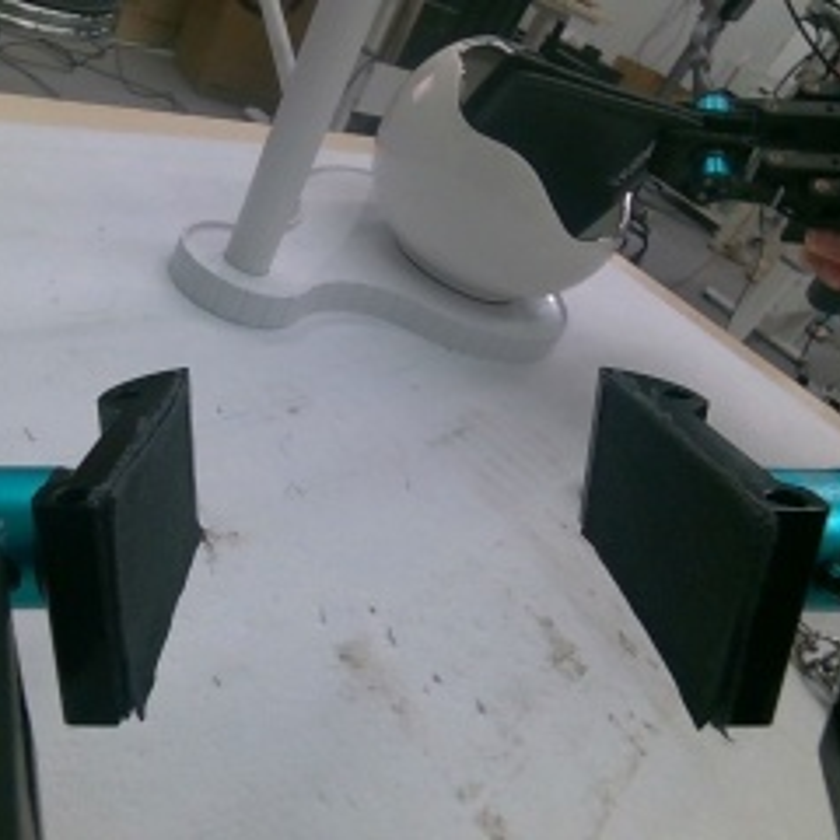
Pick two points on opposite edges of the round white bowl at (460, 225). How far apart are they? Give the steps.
Physical span ≈ 12.3 cm
Edge pixels: (411, 76), (549, 295)
Span in the image = sqrt((549 - 411)^2 + (295 - 76)^2) = 259 px
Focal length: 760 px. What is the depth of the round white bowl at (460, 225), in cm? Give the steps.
Distance from the camera = focal length * physical span / span in the image = 760 * 12.3 / 259 = 36.1 cm
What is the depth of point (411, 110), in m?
0.348
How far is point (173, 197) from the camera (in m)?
0.367
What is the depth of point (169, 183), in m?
0.377
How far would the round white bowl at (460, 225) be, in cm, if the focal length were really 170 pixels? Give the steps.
Distance from the camera = focal length * physical span / span in the image = 170 * 12.3 / 259 = 8.1 cm
